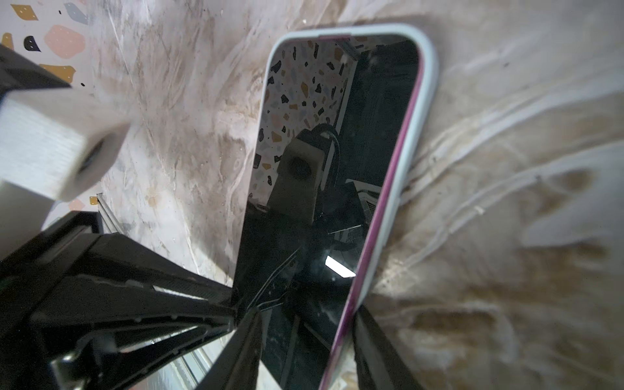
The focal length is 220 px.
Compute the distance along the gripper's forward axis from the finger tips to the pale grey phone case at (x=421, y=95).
1.4 centimeters

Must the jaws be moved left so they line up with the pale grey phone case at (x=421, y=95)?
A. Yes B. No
B. No

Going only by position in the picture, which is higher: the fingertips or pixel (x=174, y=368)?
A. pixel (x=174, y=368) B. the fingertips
B. the fingertips

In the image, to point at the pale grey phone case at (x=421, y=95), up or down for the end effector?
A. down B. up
B. up

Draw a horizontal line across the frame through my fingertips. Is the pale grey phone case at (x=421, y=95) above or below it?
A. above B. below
A. above

